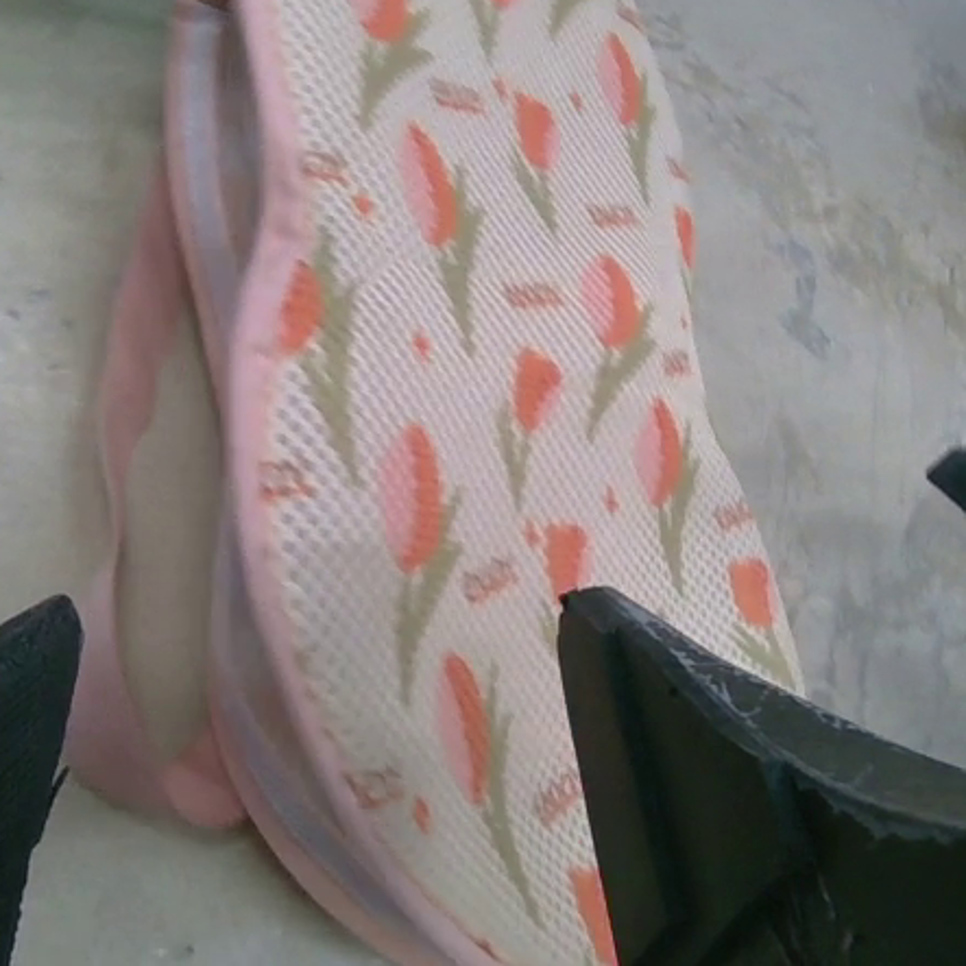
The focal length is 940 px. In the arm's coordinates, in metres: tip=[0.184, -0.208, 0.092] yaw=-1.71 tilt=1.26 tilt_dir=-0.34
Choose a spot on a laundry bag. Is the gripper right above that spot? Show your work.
Laundry bag: pixel (467, 354)
Going straight down, the gripper lands at: (299, 621)
Gap right in the image ≈ 0.045 m
Gap up in the image ≈ 0.066 m
Image right, in the arm's axes = (cos(yaw), sin(yaw)) = (cos(-1.71), sin(-1.71)) = (-0.139, -0.990)
Image up, in the arm's axes = (-sin(yaw), cos(yaw)) = (0.990, -0.139)
Move = gap right · image right + gap up · image up = 0.045 · (-0.139, -0.990) + 0.066 · (0.990, -0.139) = (0.059, -0.054) m
Goal = tip + move = (0.184, -0.208) + (0.059, -0.054) = (0.243, -0.262) m
Length of the move = √(0.059² + (-0.054)²) = 0.080 m
Lined up (within 0.02 m)? 0.080 ≥ 0.02, so no
